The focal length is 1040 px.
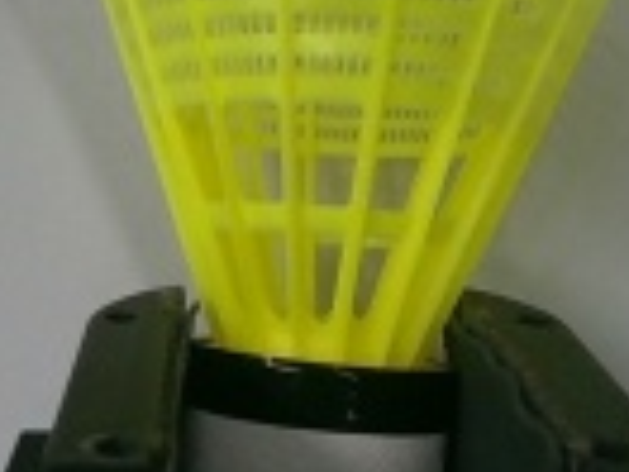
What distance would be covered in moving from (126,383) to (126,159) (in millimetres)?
62

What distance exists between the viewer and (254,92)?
0.078 meters

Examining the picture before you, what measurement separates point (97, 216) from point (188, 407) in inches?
2.21

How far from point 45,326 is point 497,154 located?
7.0 cm

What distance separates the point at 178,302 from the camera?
0.093 meters

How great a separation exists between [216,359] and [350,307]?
0.011 meters

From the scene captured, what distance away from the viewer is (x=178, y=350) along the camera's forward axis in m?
0.084

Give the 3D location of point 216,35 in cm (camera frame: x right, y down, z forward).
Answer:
(-0.7, -1.5, 7.7)

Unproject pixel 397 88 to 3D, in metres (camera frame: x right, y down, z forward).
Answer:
(0.006, -0.011, 0.076)

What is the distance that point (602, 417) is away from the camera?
0.241 ft

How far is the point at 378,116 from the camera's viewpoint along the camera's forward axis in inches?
3.03

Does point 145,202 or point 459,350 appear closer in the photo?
point 459,350

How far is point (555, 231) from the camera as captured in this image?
0.124 m

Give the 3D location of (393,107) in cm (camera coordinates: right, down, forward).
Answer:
(0.5, -0.9, 7.7)

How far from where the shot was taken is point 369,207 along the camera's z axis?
3.10 inches

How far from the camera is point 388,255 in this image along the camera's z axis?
0.080 metres

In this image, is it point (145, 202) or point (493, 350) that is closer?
point (493, 350)

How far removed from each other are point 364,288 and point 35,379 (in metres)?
0.060

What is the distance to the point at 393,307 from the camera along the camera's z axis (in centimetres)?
8.0
